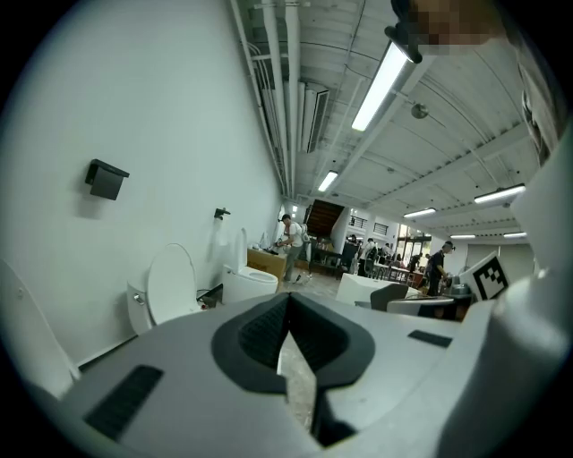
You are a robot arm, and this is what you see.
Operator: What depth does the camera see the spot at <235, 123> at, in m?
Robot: The camera is 1.159 m from the spot at <235, 123>.
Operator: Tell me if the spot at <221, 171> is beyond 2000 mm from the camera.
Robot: no
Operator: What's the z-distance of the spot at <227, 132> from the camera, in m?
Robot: Looks like 1.099 m.
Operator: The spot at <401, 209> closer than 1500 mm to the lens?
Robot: no
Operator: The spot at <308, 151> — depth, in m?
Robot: 2.304 m, roughly.
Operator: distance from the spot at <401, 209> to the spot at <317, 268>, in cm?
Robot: About 347.7 cm.
